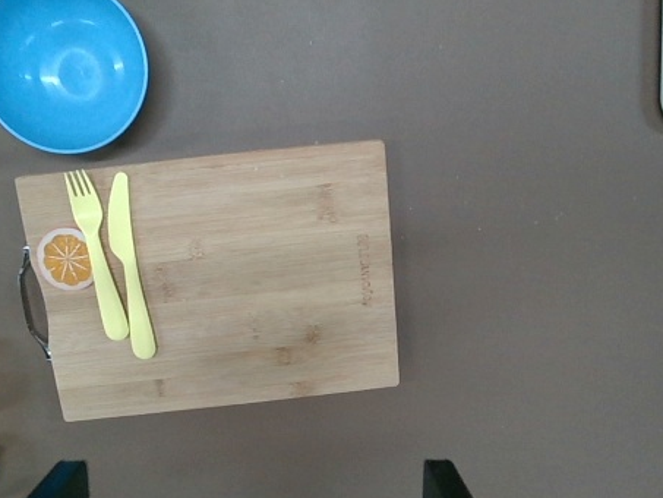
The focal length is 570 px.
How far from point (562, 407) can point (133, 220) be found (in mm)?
469

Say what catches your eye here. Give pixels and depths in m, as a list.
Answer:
- cutting board (245,296): 0.524 m

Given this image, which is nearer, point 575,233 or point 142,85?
point 142,85

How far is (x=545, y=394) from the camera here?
594mm

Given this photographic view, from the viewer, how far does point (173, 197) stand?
499 mm

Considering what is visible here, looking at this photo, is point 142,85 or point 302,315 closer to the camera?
point 142,85

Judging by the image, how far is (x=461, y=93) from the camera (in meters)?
0.53

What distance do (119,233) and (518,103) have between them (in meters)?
0.38

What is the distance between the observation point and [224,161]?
1.637 ft

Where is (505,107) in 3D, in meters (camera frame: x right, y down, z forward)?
(0.159, -0.130, 0.533)

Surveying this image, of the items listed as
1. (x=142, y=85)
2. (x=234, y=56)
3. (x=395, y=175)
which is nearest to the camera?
(x=142, y=85)

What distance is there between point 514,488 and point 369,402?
190 mm

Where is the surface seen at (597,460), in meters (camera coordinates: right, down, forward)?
(0.282, 0.225, 0.616)

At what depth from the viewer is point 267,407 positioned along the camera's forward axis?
562mm

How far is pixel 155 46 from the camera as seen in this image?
1.595ft

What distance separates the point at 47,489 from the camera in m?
0.12

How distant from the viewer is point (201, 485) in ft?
1.87

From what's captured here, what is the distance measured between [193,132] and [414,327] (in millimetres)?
280
